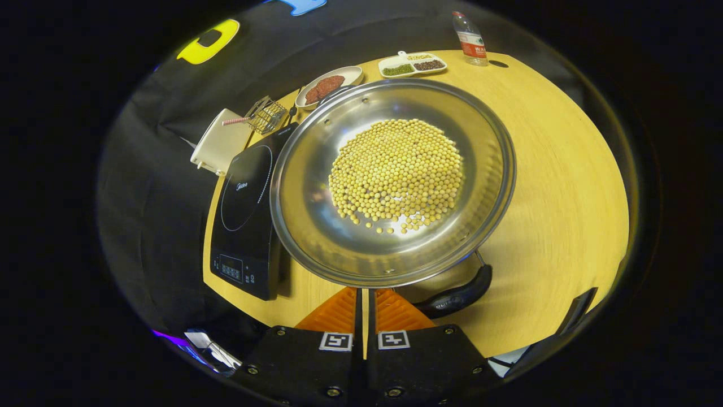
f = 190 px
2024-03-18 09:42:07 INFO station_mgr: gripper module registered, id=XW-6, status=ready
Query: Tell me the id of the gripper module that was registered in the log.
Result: The id is XW-6.
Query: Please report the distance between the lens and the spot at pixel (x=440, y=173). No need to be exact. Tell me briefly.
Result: Approximately 7 in.
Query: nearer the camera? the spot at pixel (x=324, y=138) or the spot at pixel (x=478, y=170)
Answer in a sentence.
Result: Pretty sure it's the spot at pixel (x=478, y=170).
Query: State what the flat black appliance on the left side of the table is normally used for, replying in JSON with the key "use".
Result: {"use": "heating cookware to cook food"}
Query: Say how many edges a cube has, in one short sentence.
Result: A cube has twelve edges.
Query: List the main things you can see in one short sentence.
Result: I can see a metal pan of yellowish beans, a black cooktop, a plastic bottle, a divided white dish, a plate of reddish food and a wire basket on a wooden table.
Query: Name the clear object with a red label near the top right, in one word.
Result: Bottle
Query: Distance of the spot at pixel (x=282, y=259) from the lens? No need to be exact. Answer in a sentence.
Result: It's 11 in away.
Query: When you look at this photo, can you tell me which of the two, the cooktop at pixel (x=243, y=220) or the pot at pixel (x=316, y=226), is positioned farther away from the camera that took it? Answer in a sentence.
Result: I think the cooktop.
